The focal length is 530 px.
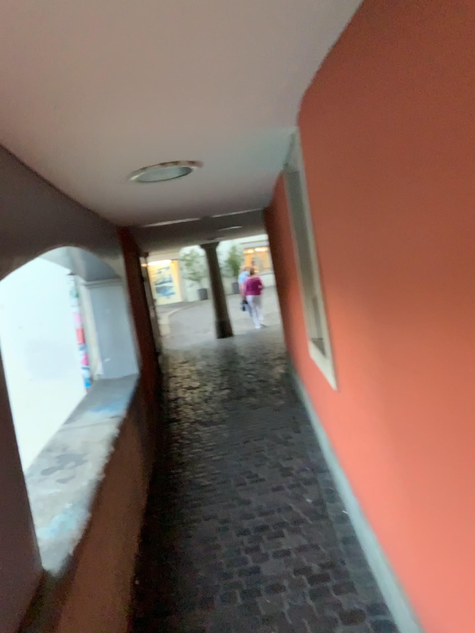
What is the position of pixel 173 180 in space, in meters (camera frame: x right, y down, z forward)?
(-0.37, -0.76, 3.12)

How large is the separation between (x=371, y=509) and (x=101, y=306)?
3.12 meters

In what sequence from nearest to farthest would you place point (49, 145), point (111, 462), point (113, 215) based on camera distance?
point (49, 145)
point (111, 462)
point (113, 215)

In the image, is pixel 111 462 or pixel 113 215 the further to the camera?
pixel 113 215

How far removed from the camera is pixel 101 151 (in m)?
2.12

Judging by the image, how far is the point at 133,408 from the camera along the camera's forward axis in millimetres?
3863

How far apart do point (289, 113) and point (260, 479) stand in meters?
2.29

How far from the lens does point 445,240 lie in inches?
41.2

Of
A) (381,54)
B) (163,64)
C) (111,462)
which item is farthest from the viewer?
(111,462)

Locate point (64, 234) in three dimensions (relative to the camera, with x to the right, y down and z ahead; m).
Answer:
(-0.93, -0.40, 2.87)

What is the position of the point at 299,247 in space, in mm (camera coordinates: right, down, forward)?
(362, -359, 3062)

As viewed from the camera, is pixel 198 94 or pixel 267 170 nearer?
pixel 198 94

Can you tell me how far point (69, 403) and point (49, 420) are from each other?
49 centimetres

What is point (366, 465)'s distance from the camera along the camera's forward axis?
1.95 metres

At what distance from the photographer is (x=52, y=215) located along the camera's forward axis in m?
2.60

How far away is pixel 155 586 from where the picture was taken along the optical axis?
2.44 meters

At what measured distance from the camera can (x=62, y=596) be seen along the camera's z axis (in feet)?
5.13

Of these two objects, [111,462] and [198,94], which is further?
[111,462]

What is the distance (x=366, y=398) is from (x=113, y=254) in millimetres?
3072

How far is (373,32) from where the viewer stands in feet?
3.86

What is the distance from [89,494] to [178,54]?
5.48 ft

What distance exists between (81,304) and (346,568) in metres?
3.02

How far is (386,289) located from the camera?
4.58 feet
